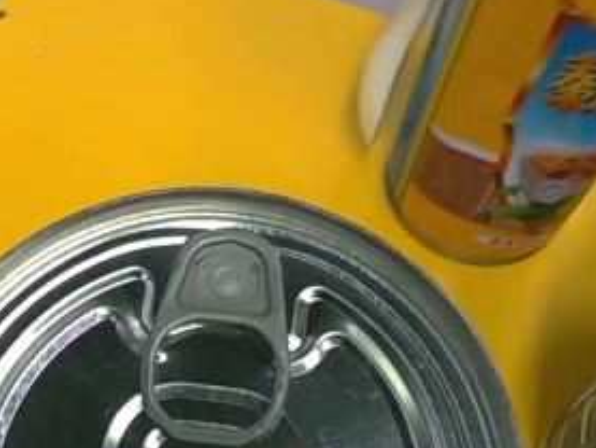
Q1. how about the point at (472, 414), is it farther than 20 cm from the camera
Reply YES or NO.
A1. NO

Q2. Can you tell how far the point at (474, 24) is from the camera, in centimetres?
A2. 23.1

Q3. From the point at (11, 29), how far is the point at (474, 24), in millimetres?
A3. 187

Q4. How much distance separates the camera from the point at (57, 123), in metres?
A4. 0.307

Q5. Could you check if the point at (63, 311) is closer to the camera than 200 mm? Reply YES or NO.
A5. YES

